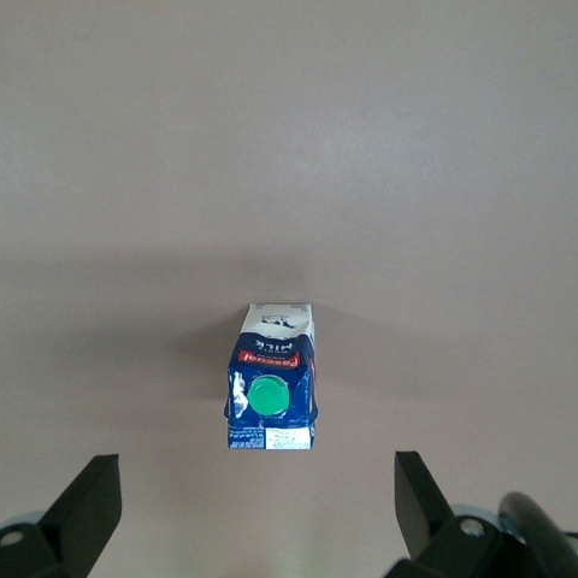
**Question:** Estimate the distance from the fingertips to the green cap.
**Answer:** Approximately 216 millimeters.

